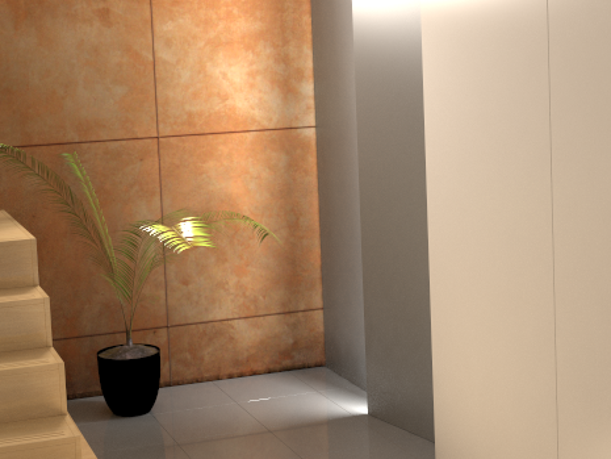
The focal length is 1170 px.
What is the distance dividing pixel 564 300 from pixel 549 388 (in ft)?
0.98

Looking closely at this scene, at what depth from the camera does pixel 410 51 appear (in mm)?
4597

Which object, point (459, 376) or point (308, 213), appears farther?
point (308, 213)

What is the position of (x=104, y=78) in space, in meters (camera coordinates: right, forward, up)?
(-0.94, 5.37, 0.71)

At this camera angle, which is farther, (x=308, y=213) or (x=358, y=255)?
(x=308, y=213)

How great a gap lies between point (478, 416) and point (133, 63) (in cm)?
240

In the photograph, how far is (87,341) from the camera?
18.0 feet

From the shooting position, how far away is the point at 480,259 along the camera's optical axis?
155 inches

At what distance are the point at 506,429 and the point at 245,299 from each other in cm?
212

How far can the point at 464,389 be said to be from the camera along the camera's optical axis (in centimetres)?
413

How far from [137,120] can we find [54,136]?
400 mm

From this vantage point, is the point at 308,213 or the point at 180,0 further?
the point at 308,213

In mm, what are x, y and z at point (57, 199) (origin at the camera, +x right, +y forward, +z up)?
(-1155, 5355, 139)

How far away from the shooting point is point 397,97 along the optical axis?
15.4 feet

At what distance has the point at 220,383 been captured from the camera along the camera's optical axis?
5709mm

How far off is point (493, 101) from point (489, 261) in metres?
0.52

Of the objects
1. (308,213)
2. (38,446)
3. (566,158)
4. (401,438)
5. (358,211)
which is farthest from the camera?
(308,213)

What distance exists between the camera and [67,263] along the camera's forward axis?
541 cm

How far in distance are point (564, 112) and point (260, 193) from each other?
2518 millimetres

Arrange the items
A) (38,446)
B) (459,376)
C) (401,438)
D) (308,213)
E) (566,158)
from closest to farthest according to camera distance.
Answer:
(566,158)
(38,446)
(459,376)
(401,438)
(308,213)

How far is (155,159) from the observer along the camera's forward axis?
5506 millimetres

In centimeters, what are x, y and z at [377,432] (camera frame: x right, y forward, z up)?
(30, 492, -84)

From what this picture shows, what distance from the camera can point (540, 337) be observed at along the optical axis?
3.64m
